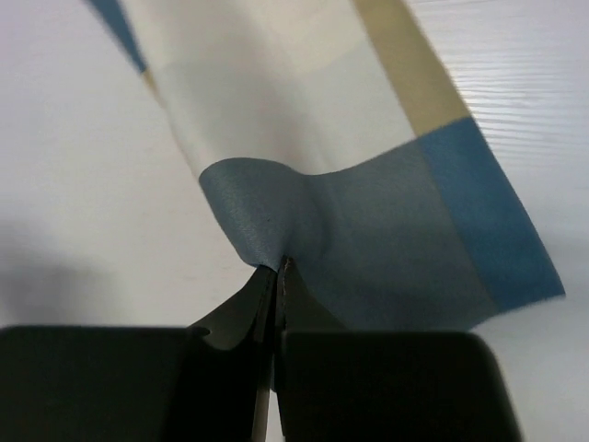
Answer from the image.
How far is the spot at x=114, y=267 from me, looking through this camera (centimeters)? Format: JSON
Answer:
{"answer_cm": 29.7}
How far is the spot at x=264, y=75 from me, looking through this camera (centimeters)? Format: JSON
Answer:
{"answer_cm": 22.0}
How far is the spot at x=171, y=161 from me, looking through this camera (centimeters)? Format: JSON
Answer:
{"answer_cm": 26.5}
How far is the spot at x=317, y=153 from me, looking through this camera (centimeters)? Format: JSON
Answer:
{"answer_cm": 21.8}
How far is the spot at x=441, y=148 from me, looking through this camera (centimeters)? Format: JSON
Answer:
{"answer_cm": 19.5}
How far is the spot at x=96, y=18 from me, looking through this camera (centimeters)? Format: JSON
Answer:
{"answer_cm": 27.4}
